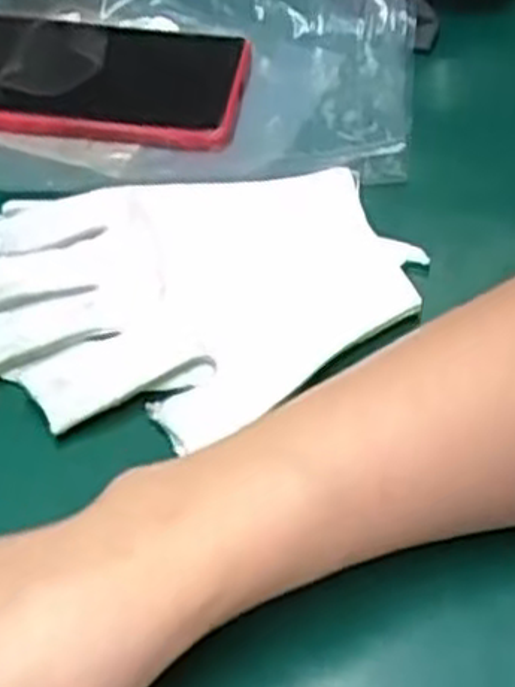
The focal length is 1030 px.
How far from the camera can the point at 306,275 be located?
1.339 ft

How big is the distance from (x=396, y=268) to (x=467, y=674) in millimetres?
166

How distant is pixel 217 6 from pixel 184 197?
0.148m

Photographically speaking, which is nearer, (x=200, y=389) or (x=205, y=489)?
(x=205, y=489)

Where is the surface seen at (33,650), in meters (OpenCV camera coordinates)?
(-0.055, 0.076, 0.258)

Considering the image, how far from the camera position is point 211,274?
0.408 meters

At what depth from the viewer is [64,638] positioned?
26.1 cm

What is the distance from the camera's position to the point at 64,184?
17.89 inches

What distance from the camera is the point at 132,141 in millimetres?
472

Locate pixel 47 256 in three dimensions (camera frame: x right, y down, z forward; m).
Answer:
(-0.081, -0.034, 0.411)

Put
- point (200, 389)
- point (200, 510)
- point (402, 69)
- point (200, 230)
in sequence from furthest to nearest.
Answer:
point (402, 69), point (200, 230), point (200, 389), point (200, 510)

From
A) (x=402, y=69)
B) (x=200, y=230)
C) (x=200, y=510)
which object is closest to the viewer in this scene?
(x=200, y=510)

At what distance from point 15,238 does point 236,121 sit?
12.1 cm

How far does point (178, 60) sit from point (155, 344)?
0.180 m

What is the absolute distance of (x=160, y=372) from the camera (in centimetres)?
38.1

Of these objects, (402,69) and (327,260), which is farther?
(402,69)

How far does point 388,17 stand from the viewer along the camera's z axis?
1.680 ft

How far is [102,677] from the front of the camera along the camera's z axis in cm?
26.1

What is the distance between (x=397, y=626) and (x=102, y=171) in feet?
0.804

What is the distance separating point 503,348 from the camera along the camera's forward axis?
30.8 centimetres

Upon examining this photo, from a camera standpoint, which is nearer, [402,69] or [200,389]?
[200,389]

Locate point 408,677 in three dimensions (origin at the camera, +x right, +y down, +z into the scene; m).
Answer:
(0.046, 0.101, 0.306)
